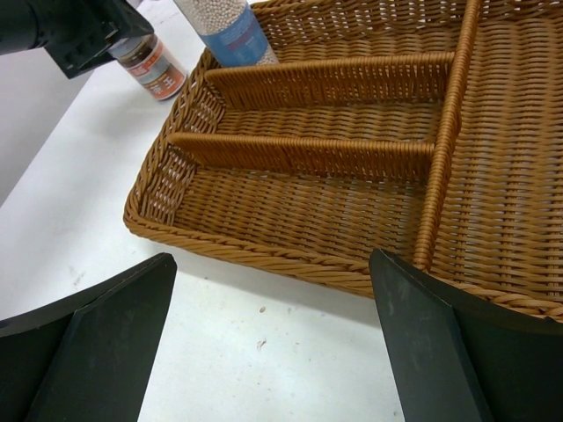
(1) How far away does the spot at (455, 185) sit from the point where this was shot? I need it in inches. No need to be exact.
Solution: 10 inches
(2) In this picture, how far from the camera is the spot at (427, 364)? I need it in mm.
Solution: 90 millimetres
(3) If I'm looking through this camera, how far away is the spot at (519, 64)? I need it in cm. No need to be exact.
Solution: 29 centimetres
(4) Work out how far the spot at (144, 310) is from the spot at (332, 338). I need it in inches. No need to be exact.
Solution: 7 inches
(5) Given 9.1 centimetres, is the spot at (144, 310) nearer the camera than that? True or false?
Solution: false
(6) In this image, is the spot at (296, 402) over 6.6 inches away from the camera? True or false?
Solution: true
